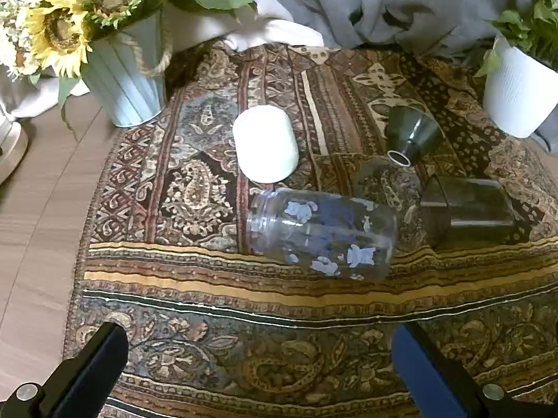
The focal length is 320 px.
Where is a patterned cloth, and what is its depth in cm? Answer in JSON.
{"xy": [258, 405], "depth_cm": 23.4}
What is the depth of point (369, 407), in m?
0.224
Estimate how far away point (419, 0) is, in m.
0.331
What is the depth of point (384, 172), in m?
0.358
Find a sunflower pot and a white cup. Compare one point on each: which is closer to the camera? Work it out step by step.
Sunflower pot: pixel (131, 96), depth: about 39.9 cm
White cup: pixel (264, 139), depth: about 32.2 cm
Comparison: 32.2 < 39.9
Answer: white cup
